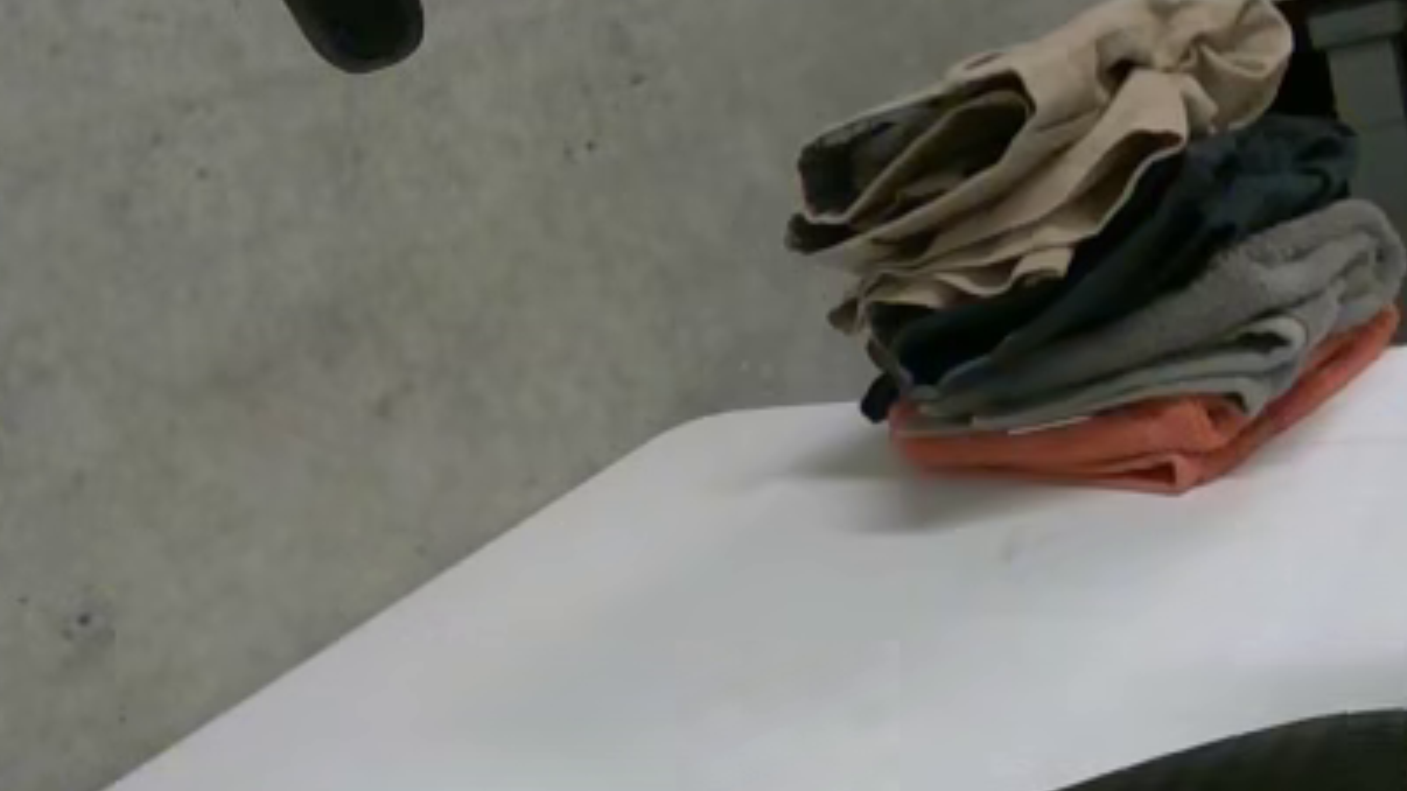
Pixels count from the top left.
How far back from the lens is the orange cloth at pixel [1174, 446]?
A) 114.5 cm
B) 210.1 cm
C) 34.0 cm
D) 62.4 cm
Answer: D
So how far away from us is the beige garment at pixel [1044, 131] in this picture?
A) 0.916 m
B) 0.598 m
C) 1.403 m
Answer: B
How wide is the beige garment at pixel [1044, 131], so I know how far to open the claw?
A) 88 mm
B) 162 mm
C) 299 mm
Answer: A
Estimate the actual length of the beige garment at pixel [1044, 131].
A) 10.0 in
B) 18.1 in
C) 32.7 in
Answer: A
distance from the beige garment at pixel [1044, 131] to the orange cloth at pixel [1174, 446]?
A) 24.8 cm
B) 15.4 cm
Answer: B
